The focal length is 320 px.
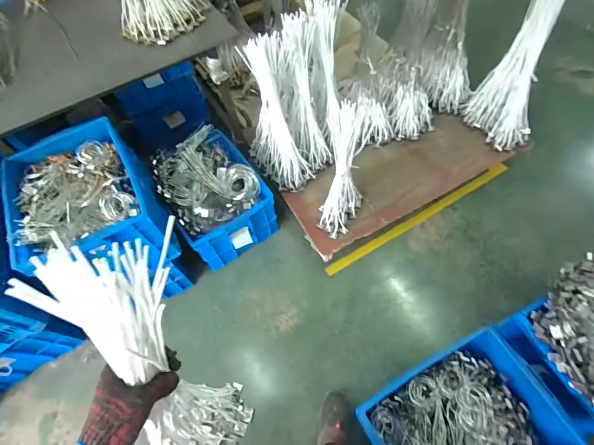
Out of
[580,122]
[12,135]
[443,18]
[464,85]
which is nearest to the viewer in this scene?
[12,135]

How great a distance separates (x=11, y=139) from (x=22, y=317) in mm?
622

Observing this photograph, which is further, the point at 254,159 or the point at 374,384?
the point at 254,159

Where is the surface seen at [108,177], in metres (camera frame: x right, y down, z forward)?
(-0.643, -0.152, 1.095)

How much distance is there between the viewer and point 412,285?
5.040 ft

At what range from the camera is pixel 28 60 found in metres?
1.126

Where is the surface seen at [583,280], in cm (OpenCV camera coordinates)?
(90.4, 18.4, 101.4)

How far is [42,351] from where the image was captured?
1.306m

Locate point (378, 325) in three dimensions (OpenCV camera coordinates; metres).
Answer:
(0.367, 0.467, 1.456)

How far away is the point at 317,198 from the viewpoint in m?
1.567

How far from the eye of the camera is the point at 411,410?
1.174m

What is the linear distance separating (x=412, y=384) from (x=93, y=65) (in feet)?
5.473

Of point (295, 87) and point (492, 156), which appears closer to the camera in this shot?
point (295, 87)

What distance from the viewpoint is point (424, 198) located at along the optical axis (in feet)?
4.982

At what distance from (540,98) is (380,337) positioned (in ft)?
5.221

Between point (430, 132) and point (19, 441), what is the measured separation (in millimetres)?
2244

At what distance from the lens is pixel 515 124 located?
145.5 centimetres

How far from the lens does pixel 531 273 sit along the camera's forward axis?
1474 millimetres

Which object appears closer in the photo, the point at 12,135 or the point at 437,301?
the point at 12,135

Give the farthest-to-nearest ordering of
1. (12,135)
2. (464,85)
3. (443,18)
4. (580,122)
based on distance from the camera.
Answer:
(580,122) > (464,85) > (443,18) > (12,135)

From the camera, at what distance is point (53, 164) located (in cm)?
112.9

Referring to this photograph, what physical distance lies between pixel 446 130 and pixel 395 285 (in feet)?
2.601

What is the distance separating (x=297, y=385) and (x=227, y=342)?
1.147 ft
